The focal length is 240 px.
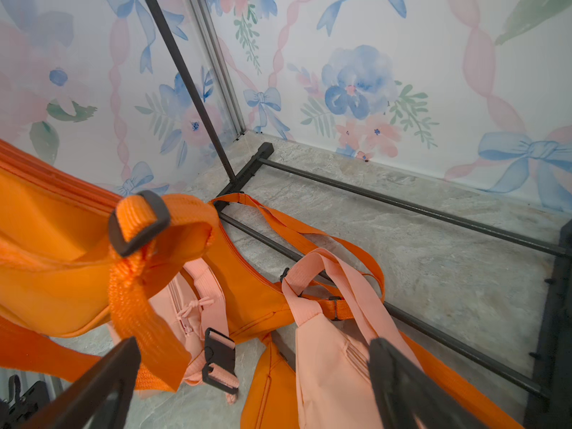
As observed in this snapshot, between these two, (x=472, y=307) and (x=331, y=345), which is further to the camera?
(x=472, y=307)

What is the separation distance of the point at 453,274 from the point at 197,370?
385 mm

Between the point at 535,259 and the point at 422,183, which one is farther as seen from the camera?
the point at 422,183

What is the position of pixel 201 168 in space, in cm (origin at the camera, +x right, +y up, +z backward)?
(-28.4, 14.4, -77.2)

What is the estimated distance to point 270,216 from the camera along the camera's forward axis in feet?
1.731

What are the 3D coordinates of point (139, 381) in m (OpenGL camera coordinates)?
(-0.087, -0.092, -0.132)

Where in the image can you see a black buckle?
(159, 210)

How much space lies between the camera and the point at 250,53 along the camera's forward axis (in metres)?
0.605

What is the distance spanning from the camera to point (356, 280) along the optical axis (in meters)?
0.337

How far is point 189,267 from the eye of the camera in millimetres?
444

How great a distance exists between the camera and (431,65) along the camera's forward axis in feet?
1.381

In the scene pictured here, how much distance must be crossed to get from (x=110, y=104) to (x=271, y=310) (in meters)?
0.547

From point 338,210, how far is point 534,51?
12.84 inches

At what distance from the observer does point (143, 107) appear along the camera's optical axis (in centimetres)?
56.6

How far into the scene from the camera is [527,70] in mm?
367

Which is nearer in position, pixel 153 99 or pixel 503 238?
pixel 503 238

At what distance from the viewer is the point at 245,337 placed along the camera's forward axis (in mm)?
365

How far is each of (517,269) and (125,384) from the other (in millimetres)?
497
